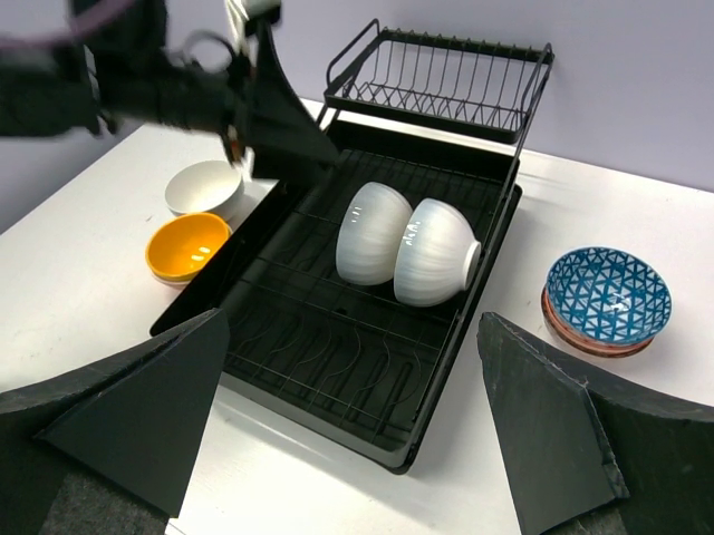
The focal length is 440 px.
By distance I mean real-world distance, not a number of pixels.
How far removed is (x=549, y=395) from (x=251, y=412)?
462 mm

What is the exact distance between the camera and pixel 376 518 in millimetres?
421

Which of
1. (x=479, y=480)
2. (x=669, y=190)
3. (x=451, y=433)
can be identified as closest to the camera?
(x=479, y=480)

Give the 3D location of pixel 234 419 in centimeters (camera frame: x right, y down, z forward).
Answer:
(-14.8, 17.4, 49.4)

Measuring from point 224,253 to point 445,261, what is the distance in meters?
0.262

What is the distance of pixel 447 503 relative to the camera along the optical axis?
0.424m

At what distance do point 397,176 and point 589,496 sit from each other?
613mm

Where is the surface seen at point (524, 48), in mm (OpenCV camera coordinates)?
(226, -309, 618)

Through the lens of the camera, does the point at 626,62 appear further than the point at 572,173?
No

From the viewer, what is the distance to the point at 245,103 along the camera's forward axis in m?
0.341

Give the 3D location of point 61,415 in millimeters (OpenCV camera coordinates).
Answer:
(-49, 24, 70)

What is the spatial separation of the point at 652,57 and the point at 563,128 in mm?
144

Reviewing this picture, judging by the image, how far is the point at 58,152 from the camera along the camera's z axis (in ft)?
2.650

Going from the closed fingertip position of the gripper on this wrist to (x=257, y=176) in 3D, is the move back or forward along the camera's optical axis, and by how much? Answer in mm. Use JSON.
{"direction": "forward", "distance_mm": 249}

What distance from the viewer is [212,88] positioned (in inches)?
13.56

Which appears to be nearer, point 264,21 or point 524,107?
point 264,21

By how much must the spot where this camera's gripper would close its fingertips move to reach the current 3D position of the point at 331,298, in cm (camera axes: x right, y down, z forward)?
(-3.7, 2.2, 40.2)

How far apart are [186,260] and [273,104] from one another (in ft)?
1.102

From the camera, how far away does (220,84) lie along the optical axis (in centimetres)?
34.8

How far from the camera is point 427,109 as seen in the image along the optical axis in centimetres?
70.2

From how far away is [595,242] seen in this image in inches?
23.54

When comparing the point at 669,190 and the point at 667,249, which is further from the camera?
the point at 669,190

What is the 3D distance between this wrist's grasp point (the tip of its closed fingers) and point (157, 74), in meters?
0.288

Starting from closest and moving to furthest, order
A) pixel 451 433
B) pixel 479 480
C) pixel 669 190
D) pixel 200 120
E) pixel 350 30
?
pixel 200 120 < pixel 479 480 < pixel 451 433 < pixel 669 190 < pixel 350 30

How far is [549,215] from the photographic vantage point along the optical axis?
0.636 m

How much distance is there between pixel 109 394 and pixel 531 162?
2.385ft

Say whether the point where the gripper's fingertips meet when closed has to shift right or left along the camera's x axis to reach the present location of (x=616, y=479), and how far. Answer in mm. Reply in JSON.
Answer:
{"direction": "right", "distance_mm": 43}
